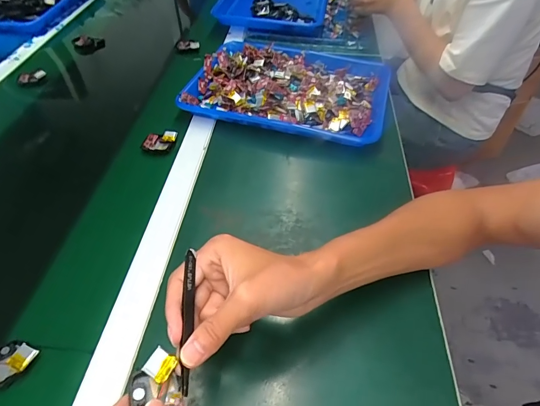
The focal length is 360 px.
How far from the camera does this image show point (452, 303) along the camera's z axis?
1.13 m

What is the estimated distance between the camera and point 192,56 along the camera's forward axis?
0.78m

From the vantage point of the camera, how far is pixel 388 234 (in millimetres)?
347

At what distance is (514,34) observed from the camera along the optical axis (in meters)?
0.67

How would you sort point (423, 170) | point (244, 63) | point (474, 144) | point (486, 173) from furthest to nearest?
point (486, 173), point (423, 170), point (474, 144), point (244, 63)

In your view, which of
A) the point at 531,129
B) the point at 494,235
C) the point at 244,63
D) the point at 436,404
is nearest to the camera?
the point at 436,404

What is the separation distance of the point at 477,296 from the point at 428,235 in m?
0.96

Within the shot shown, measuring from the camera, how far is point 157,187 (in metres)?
0.56

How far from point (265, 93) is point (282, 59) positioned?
0.348 feet

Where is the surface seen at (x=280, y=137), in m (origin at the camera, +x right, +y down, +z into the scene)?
(0.017, -0.105, 0.574)

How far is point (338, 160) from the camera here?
53.7 centimetres

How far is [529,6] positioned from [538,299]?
893mm

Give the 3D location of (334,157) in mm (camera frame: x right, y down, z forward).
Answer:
(97, -69, 542)

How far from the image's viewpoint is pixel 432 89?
0.82 metres

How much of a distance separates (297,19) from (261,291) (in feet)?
2.33

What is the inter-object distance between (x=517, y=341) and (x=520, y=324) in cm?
5.9

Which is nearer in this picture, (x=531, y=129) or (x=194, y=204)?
(x=194, y=204)

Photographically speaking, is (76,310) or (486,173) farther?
(486,173)

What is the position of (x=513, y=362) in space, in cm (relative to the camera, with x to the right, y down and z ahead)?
(68.4, 44.7, 100.6)

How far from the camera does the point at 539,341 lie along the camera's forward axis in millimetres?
1046

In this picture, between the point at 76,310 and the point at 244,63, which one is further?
the point at 244,63

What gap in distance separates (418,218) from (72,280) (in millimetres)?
497

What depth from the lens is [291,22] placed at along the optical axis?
77.0cm
